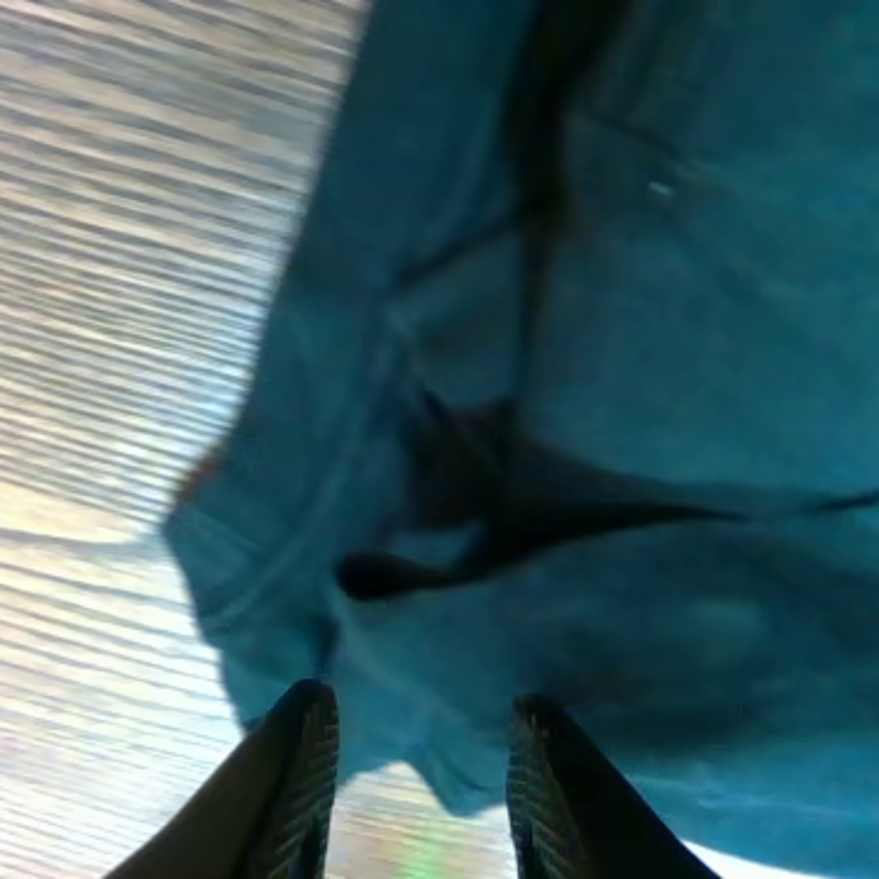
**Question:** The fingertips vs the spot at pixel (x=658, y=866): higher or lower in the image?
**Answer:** Higher.

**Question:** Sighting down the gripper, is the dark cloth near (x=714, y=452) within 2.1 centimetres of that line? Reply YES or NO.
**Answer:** NO.

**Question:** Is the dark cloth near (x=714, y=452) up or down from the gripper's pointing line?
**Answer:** Up.

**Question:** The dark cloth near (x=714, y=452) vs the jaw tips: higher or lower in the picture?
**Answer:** Higher.

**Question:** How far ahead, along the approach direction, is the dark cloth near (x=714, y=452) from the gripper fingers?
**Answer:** Roughly 2.9 centimetres.

